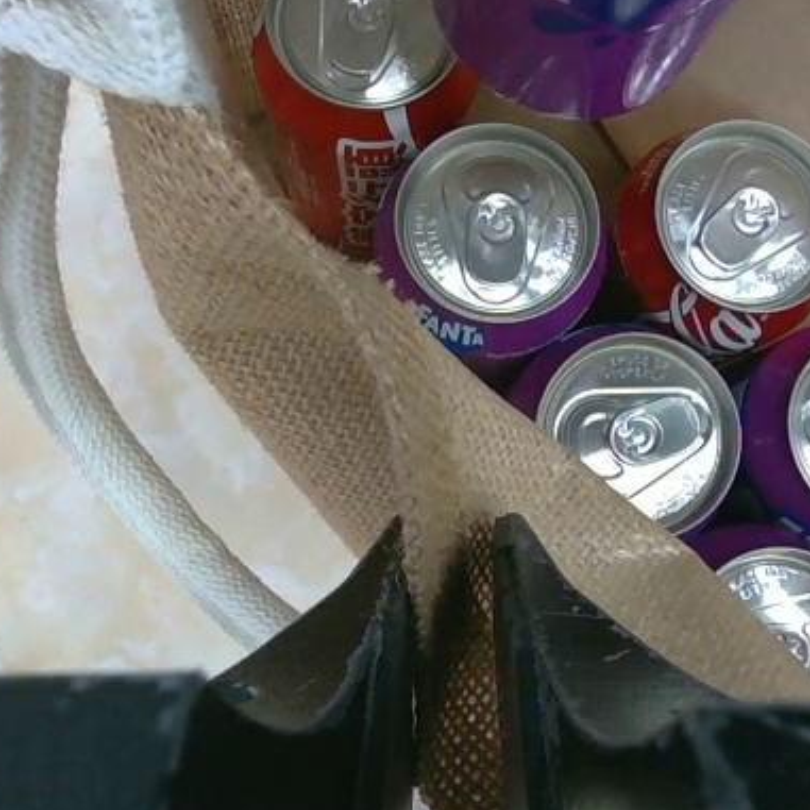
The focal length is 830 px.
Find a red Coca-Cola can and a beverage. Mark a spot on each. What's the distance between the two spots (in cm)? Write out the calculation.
Red Coca-Cola can: pixel (730, 226), depth ≈ 21.9 cm
Beverage: pixel (626, 396), depth ≈ 21.5 cm
Offset in the image plane ≈ 5.4 cm
Depth offset = 21.9 − 21.5 = 0.4 cm
Distance = √(offset in the image plane² + depth offset²) = √(5.4² + 0.4²) = 5.4 cm
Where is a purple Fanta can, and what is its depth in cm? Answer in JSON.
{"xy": [579, 15], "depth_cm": 14.1}
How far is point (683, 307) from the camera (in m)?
0.224
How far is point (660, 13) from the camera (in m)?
0.139
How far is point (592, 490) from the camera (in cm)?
16.1
